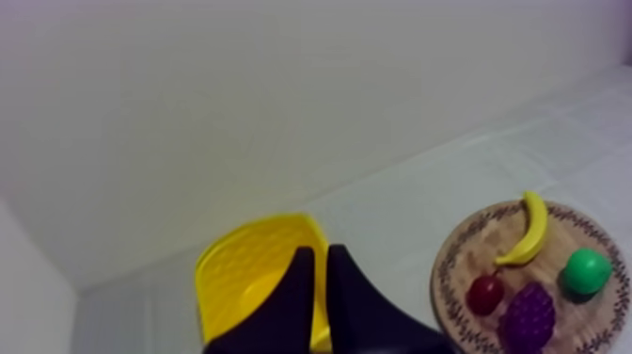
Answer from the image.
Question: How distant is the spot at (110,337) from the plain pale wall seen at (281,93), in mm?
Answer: 552 millimeters

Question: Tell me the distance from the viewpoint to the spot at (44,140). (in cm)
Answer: 50.1 centimeters

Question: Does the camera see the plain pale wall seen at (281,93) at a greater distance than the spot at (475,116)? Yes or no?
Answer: No

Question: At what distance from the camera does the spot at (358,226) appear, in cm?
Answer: 65.3 centimeters

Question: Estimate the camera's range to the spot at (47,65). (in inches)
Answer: 17.6 inches

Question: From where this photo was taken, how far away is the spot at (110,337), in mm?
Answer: 556 millimeters

